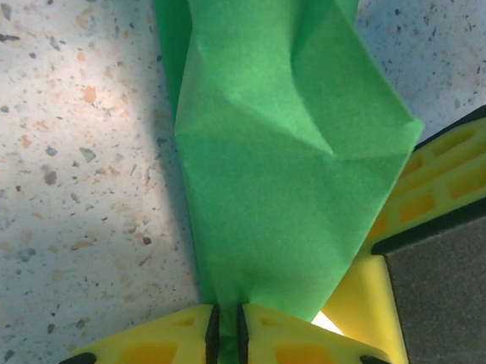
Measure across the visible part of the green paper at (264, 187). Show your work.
Physical span ≈ 5.2 cm
Edges: (187, 200), (402, 165)
Span in pixels = √((402 − 187)² + (200 − 165)²) = 218 px
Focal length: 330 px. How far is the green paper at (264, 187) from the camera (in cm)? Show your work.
Depth = focal length × physical span / span in pixels = 330 × 5.2 / 218 = 7.9 cm
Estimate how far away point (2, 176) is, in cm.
7.1
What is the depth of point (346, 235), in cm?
8.0
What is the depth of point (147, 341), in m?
0.069
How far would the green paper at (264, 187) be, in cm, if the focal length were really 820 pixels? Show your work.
Depth = focal length × physical span / span in pixels = 820 × 5.2 / 218 = 19.6 cm
